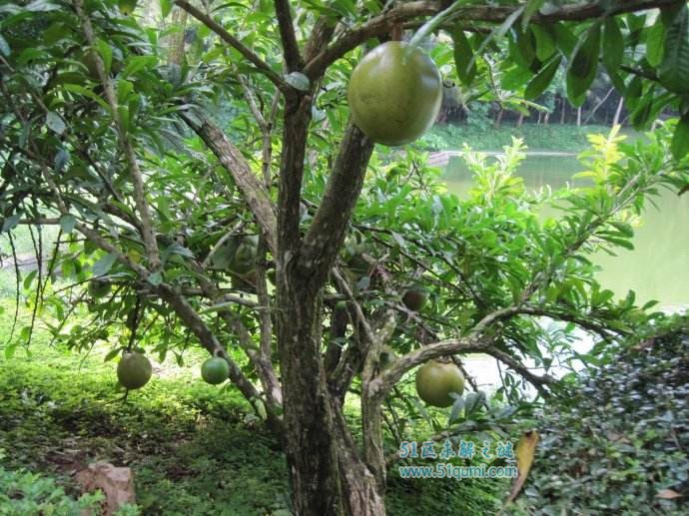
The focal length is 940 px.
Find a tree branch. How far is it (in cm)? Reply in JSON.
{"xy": [337, 204], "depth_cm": 236.6}
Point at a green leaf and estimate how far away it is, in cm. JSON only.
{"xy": [583, 66], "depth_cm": 170.0}
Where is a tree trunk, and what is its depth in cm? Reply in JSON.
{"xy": [303, 359], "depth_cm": 257.6}
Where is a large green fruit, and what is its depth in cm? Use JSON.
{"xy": [394, 94], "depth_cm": 194.1}
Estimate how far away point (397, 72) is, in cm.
192.6
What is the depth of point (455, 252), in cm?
316.4
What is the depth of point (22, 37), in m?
2.442
